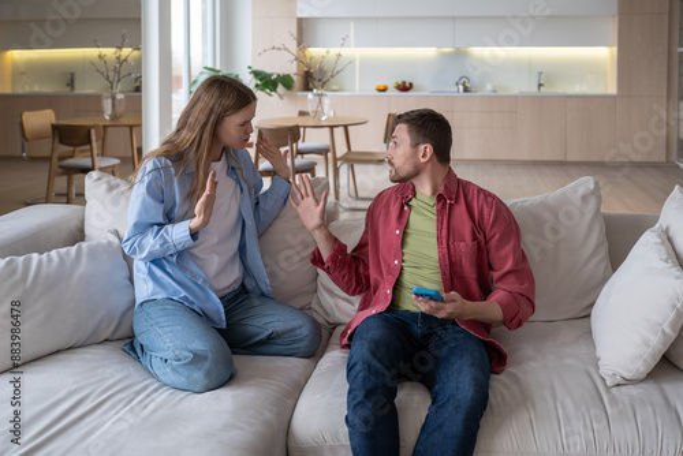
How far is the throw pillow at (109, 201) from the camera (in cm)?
252.3
